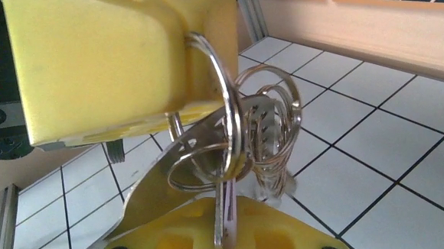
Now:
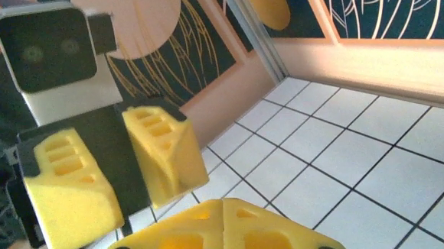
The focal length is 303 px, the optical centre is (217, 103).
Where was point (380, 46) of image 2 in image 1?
[377, 7]
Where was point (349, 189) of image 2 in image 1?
[328, 146]
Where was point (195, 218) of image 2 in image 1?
on the gripper
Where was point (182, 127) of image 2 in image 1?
moved
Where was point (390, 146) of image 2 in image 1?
[373, 108]
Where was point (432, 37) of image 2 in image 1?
[436, 0]
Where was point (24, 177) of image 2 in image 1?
moved
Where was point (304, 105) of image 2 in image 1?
[284, 63]
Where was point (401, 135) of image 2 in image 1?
[385, 99]
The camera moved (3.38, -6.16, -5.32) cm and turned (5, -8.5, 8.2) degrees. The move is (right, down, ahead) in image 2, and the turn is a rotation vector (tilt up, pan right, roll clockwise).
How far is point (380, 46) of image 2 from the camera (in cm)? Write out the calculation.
Match in image 1: (377, 7)
Lens distortion: small
Without the rotation = (377, 7) rotated by (-5, 8.5, -8.2) degrees = (419, 2)
Parallax in y = 2 − 46 = -44 px
Pixels from centre = 2 − 103 = -101 px
Depth = (focal length × move down − pixels from centre × move ahead) ÷ parallax = (303 × (-6.16) − (-101) × (-5.32)) ÷ (-44) = (-1866.48 − 537.32) ÷ (-44) = -2403.8 ÷ (-44) = 54.6 cm
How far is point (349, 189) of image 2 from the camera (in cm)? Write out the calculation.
Match in image 1: (328, 146)
Lens distortion: small
Without the rotation = (328, 146) rotated by (-5, 8.5, -8.2) degrees = (392, 156)
Parallax in x = 392 − 349 = 43 px
Pixels from centre = 392 − 217 = 175 px
Depth = (focal length × move right − pixels from centre × move ahead) ÷ parallax = (303 × 3.38 − 175 × (-5.32)) ÷ 43 = (1024.14 − (-931)) ÷ 43 = 1955.14 ÷ 43 = 45.5 cm
